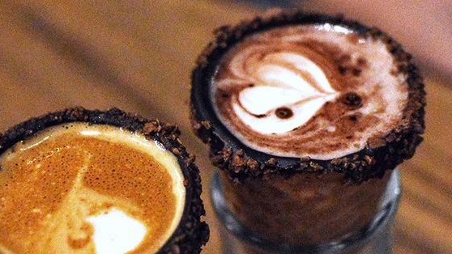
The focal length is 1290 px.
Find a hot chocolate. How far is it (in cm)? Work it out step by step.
Position in the image: (309, 91)
Edge pixels: (211, 92), (407, 91)
Apparent span = sqrt((407 - 211)^2 + (92 - 91)^2) = 196 px
Physical span ≈ 5.0 cm
Distance = focal length * physical span / apparent span = 1290 * 5.0 / 196 = 32.9 cm
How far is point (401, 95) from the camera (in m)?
0.324
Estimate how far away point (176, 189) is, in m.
0.274
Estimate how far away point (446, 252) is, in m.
0.422
